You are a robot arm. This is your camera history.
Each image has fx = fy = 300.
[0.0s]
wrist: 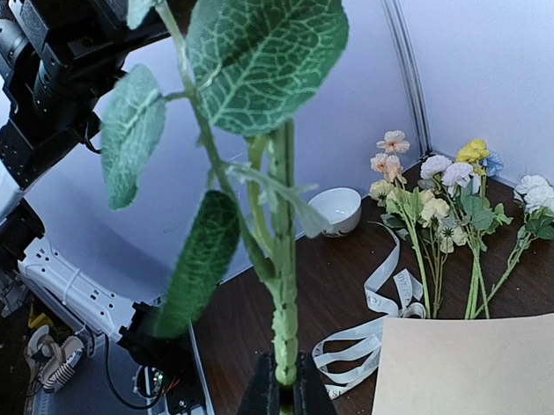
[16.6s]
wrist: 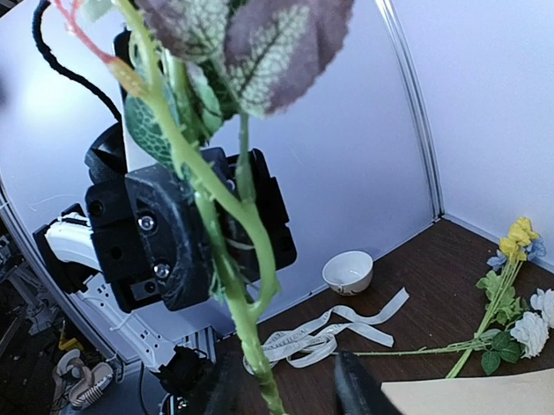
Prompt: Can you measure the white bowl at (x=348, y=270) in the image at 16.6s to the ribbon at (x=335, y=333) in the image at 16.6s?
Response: Approx. 17.5 cm

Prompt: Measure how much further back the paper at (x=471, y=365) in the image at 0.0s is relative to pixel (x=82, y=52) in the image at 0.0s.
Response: Approx. 17.8 cm

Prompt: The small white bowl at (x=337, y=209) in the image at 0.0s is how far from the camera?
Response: Approx. 63.0 cm

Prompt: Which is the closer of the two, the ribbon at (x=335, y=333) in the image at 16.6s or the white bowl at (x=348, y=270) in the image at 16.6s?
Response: The ribbon

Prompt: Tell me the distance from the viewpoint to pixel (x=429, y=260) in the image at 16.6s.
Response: Approx. 64.1 cm

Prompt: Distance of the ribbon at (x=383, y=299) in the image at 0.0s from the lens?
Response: Approx. 42.3 cm

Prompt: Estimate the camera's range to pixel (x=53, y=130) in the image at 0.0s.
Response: Approx. 18.6 cm

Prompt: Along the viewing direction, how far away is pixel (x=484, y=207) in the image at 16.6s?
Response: Approx. 62.0 cm

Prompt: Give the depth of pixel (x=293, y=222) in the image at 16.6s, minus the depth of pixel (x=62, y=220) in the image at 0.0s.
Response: 20.1 cm

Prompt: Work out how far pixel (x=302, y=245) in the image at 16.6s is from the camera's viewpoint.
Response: Approx. 72.6 cm

